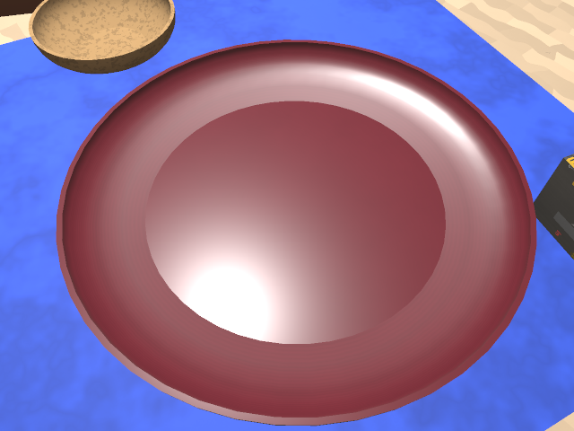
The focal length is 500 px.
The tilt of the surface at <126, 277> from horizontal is 16 deg.
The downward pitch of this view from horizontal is 54 deg.
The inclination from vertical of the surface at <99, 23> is 64 deg.
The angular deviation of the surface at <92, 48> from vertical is 90 deg.
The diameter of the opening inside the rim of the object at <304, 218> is 27.3 cm.
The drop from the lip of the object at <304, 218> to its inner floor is 2.1 cm.
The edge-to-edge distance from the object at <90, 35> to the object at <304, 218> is 2.3 cm.
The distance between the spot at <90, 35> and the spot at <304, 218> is 25.7 cm.
